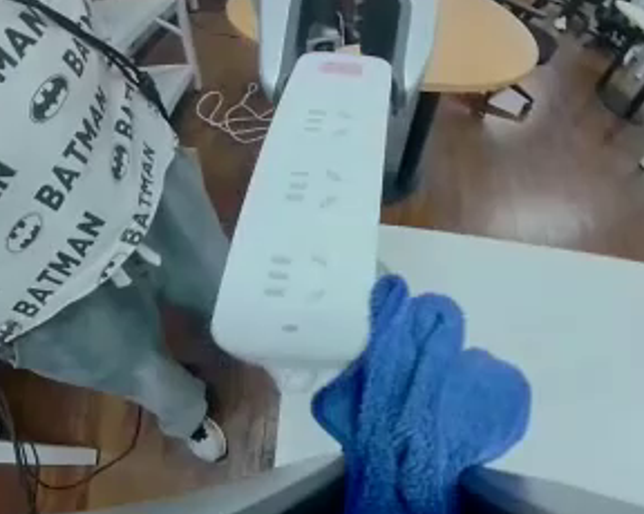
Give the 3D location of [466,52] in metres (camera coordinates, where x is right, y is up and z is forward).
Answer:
(0.361, 0.565, 0.784)

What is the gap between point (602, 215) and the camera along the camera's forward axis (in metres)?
1.52

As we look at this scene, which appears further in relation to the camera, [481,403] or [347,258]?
[347,258]

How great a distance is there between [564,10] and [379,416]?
492.5cm

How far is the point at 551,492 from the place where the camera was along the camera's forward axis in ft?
0.20

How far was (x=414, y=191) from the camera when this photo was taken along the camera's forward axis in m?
1.54

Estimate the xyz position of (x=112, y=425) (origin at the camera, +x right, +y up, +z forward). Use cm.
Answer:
(-73.5, -54.5, 101.8)

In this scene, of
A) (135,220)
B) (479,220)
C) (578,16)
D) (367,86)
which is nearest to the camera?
(367,86)

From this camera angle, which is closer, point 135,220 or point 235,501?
point 235,501

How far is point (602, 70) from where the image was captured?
97.15 inches

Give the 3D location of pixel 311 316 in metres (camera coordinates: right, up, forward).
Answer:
(-0.004, -0.019, 0.109)

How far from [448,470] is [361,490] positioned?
0.03 m

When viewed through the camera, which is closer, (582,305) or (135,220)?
(135,220)

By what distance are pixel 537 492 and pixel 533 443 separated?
1.190 feet

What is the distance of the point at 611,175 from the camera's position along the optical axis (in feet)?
5.55

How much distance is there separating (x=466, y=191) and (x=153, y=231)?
148.8 centimetres

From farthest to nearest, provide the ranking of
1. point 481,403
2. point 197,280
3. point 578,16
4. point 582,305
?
point 578,16 > point 197,280 > point 582,305 > point 481,403

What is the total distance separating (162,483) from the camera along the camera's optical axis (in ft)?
3.10

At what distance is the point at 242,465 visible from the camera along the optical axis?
0.99m

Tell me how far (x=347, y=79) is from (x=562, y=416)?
0.45 metres

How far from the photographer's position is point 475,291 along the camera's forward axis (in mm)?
424

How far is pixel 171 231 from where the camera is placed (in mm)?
461

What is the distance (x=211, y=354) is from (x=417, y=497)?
1.20 metres
